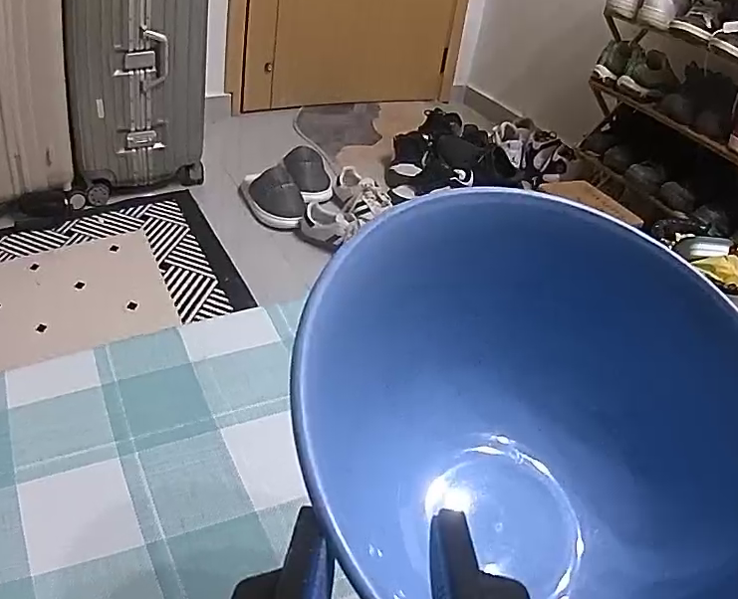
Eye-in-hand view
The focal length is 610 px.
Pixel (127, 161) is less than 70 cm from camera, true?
Nope
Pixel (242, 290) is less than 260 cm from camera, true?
Yep
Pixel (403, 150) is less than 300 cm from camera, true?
Yep
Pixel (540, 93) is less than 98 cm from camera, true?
Nope
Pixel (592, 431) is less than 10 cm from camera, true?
Nope
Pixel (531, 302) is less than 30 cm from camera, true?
Yep
